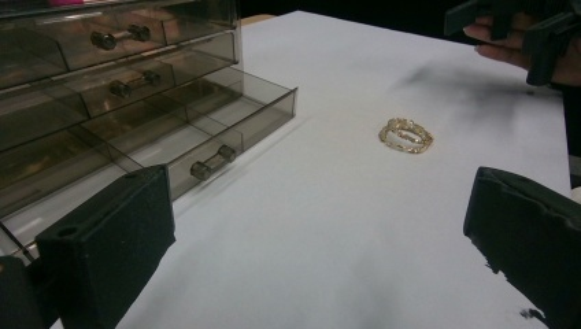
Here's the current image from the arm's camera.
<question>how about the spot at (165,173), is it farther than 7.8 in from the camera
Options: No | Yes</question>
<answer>No</answer>
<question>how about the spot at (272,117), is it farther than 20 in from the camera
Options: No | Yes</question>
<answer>No</answer>
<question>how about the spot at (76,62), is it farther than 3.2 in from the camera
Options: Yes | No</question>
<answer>Yes</answer>
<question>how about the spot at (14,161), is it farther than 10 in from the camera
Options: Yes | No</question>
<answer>No</answer>
